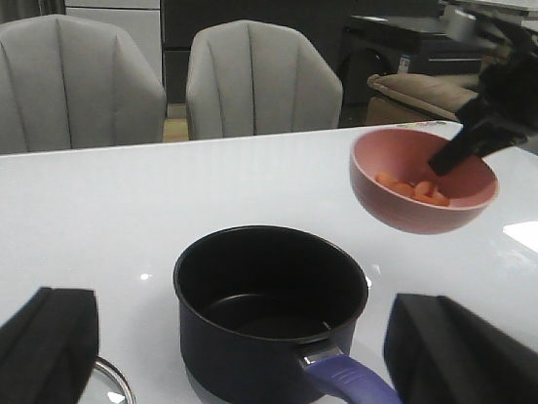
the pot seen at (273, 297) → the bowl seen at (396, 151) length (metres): 0.196
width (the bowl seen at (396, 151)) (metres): 0.117
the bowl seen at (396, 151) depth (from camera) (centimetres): 47.8
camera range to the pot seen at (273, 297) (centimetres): 51.3
